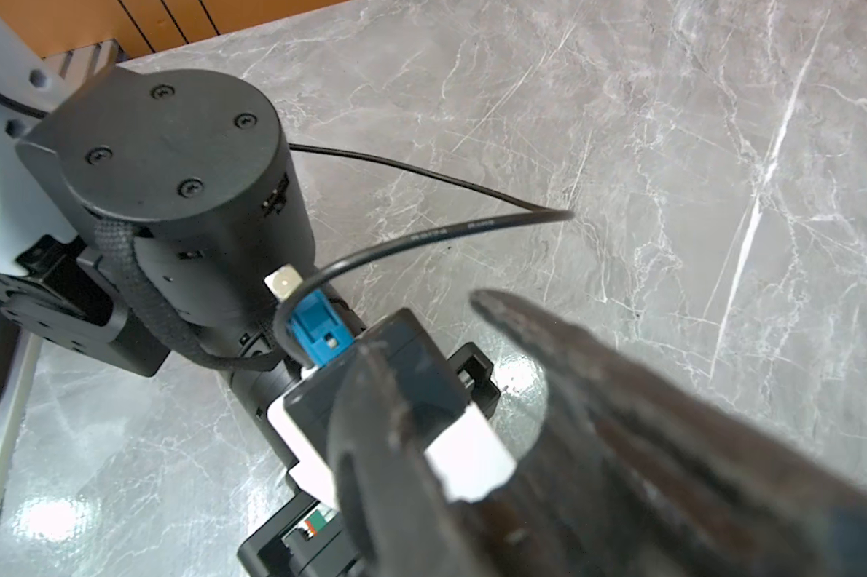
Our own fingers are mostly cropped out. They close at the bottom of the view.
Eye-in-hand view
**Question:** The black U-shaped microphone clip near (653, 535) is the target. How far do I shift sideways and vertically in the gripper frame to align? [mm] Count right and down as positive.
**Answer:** (+44, +44)

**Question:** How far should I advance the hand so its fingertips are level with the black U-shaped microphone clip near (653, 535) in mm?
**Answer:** 39

